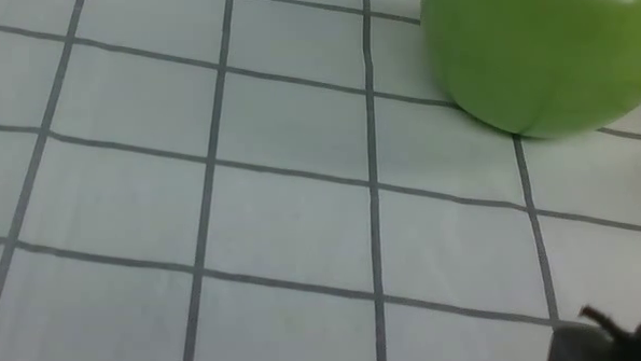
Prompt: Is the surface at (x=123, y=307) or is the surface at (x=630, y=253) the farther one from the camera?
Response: the surface at (x=630, y=253)

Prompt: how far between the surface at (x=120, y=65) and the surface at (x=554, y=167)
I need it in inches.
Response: 5.4 in

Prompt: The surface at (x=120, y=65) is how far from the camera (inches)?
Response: 11.5 in

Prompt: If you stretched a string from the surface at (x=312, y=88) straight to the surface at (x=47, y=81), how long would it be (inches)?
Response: 3.2 in

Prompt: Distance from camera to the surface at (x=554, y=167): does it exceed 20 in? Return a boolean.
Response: false

